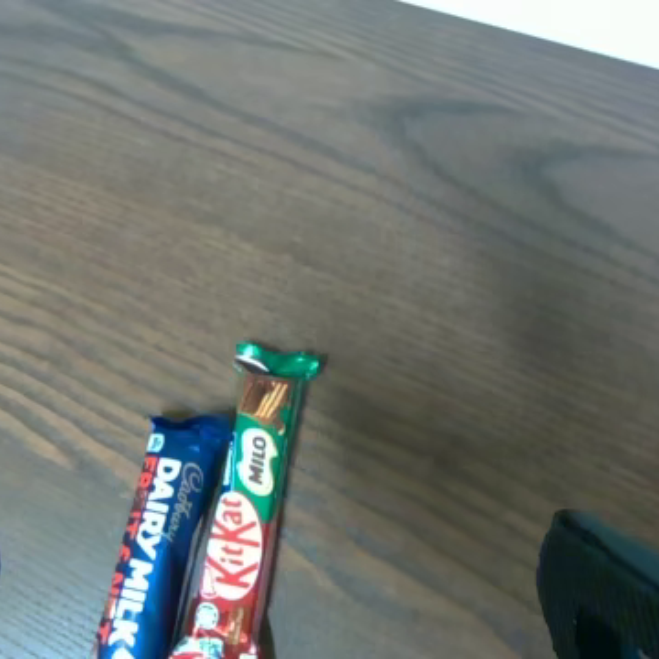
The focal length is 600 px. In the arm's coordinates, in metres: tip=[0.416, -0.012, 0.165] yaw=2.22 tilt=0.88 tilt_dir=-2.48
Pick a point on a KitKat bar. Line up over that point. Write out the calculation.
KitKat bar: at (227, 606)
Spot straight below the gripper: (263, 576)
Gap right in the image ≈ -0.014 m
Gap up in the image ≈ -0.011 m
Image right, in the arm's axes = (cos(yaw), sin(yaw)) = (cos(2.22), sin(2.22)) = (-0.605, 0.797)
Image up, in the arm's axes = (-sin(yaw), cos(yaw)) = (-0.797, -0.605)
Move = gap right × image right + gap up × image up = -0.014 × (-0.605, 0.797) + (-0.011) × (-0.797, -0.605) = (0.017, -0.005) m
Target = tip + move = (0.416, -0.012) + (0.017, -0.005) = (0.433, -0.017) m
Distance to move = √(0.017² + (-0.005)²) = 0.018 m
Already lined up (within 0.02 m)? 0.018 < 0.02, so yes
